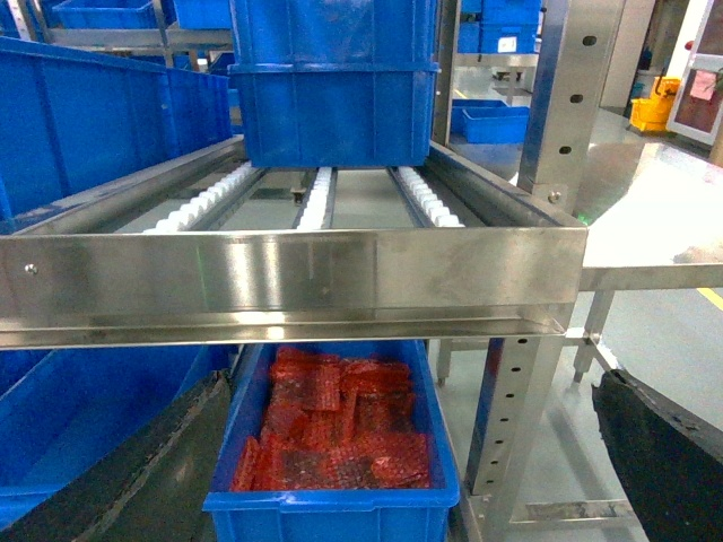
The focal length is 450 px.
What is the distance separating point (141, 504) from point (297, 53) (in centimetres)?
79.0

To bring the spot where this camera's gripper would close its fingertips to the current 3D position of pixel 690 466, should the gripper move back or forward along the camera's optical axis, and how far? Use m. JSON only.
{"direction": "back", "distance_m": 0.026}

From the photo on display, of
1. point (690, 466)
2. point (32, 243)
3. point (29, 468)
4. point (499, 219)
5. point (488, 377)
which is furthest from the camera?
point (29, 468)

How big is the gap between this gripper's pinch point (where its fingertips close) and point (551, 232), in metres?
0.293

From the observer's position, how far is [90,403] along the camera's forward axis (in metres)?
1.035

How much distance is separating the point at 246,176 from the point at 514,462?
675mm

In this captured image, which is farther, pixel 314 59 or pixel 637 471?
pixel 314 59

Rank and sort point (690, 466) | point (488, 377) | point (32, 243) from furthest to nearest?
point (488, 377) > point (32, 243) > point (690, 466)

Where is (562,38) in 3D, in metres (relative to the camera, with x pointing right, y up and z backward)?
(0.172, 0.216, -0.403)

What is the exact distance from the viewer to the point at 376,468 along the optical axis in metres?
0.727

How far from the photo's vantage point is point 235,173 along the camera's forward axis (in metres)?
0.773

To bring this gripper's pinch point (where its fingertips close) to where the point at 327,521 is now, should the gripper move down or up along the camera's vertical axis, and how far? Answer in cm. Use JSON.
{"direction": "down", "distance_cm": 30.6}

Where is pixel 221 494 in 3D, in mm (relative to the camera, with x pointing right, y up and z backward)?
(-196, -286, -604)

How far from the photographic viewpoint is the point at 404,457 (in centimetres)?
74.8

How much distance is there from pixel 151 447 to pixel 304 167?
2.582ft

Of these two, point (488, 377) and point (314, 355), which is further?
point (314, 355)

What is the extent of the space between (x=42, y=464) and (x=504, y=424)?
2.817 ft

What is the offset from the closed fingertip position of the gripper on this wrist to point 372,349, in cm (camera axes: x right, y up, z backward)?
(-0.2, -13.8, -95.0)

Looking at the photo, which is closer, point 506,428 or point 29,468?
point 506,428

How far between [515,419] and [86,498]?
0.683 m

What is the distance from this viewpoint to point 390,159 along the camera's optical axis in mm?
816

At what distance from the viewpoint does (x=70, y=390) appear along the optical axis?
3.191ft

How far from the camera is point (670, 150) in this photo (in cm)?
103.7

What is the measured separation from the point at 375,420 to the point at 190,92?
74.6cm

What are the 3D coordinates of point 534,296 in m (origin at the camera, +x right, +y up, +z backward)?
(0.138, -0.014, -0.377)

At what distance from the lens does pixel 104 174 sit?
23.63 inches

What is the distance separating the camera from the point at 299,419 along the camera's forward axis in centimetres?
83.6
